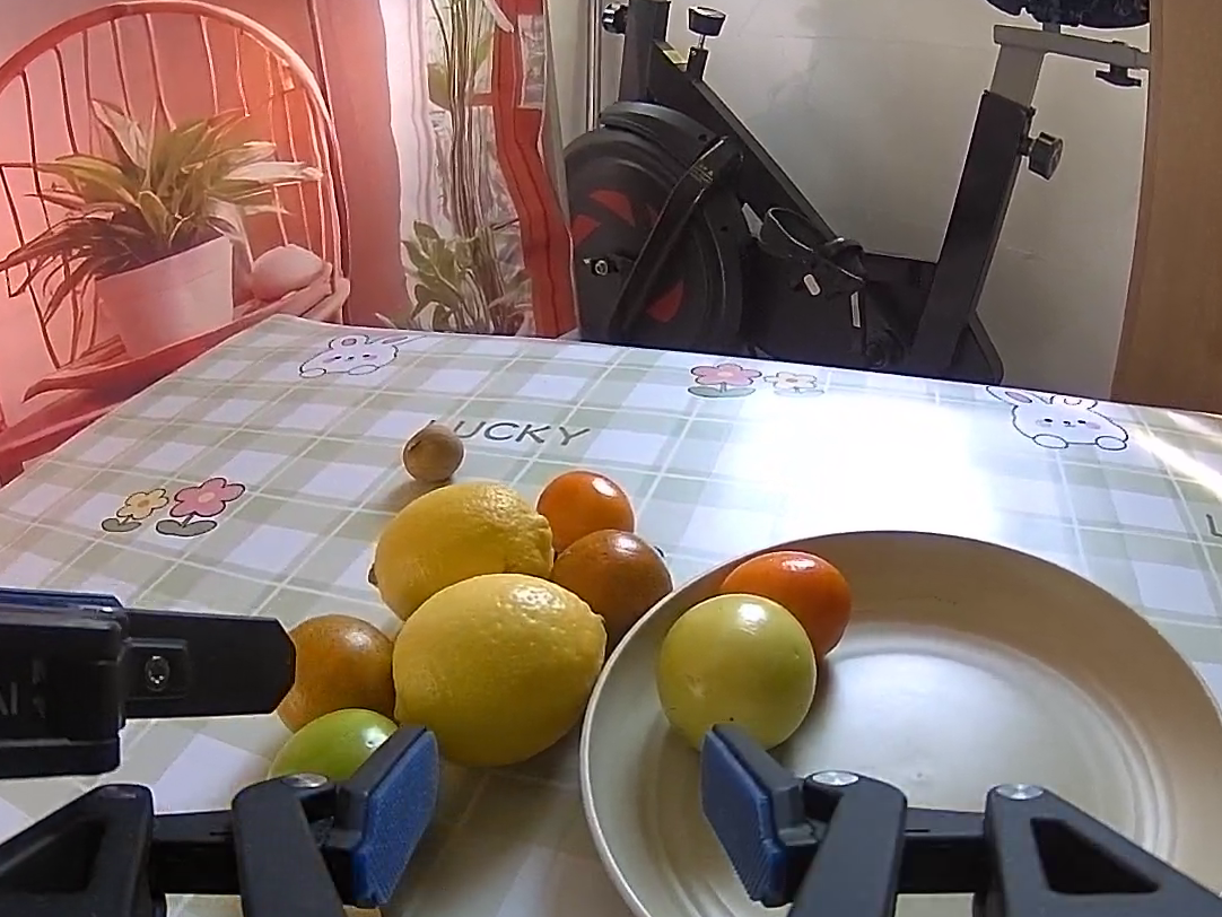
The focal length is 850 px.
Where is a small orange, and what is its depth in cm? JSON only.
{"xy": [796, 594], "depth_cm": 25.5}
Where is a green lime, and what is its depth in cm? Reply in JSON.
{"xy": [333, 744], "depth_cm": 21.1}
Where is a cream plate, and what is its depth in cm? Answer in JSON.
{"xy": [1079, 727], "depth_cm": 22.7}
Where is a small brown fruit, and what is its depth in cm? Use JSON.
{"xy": [431, 453], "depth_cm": 39.2}
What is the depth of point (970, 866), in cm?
8.1
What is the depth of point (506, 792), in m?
0.24
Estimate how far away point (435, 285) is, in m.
1.02
